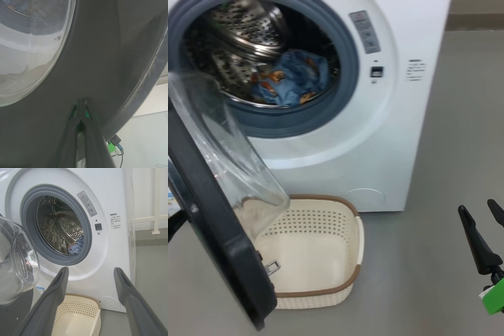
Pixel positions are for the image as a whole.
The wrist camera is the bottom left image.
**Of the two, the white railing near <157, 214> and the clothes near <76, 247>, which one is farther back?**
white railing

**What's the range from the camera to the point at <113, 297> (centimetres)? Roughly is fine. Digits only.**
51

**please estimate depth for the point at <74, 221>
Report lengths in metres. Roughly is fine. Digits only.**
0.81

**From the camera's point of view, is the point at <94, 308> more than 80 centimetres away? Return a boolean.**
false

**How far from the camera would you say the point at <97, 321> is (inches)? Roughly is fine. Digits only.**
17

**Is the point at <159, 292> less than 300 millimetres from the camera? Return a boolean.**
false

